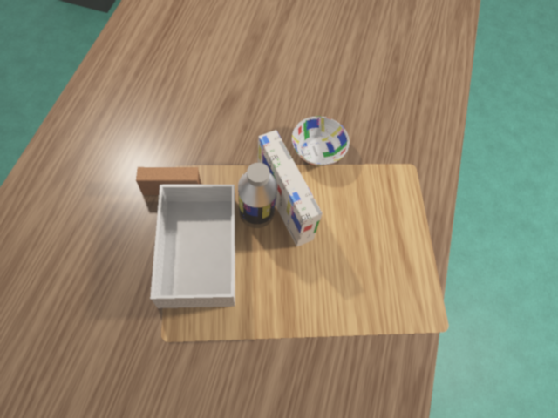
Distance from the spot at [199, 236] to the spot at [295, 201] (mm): 166
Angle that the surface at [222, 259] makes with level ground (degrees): 0
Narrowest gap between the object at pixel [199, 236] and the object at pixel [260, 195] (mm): 6
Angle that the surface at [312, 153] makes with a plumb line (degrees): 90
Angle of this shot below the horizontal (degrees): 64
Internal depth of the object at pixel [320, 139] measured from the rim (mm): 31
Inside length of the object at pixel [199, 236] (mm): 162
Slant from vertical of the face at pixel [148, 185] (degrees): 0
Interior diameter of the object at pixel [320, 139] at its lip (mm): 91
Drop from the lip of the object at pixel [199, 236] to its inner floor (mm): 48
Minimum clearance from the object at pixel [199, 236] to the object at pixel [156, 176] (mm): 10
